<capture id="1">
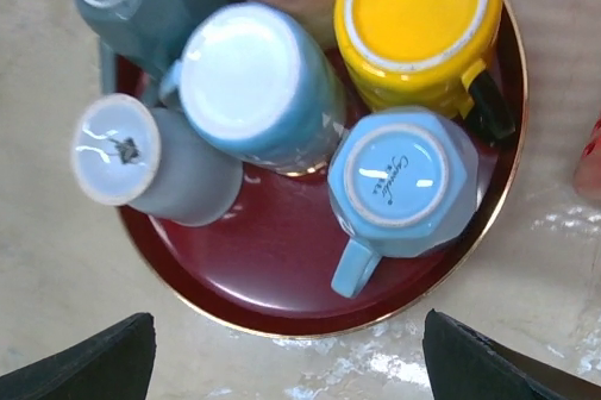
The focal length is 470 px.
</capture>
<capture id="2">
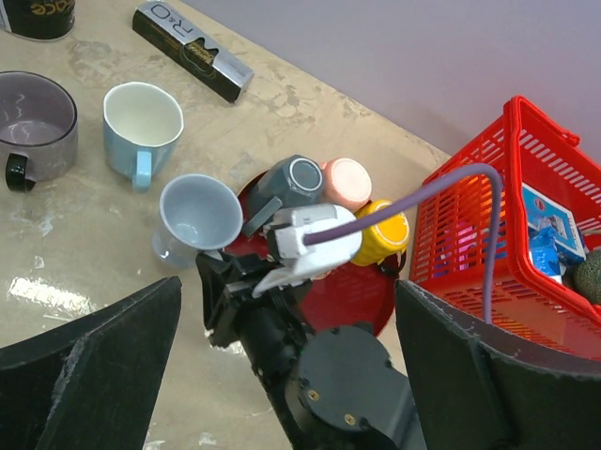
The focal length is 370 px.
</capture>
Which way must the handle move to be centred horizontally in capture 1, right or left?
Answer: left
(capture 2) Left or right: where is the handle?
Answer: left
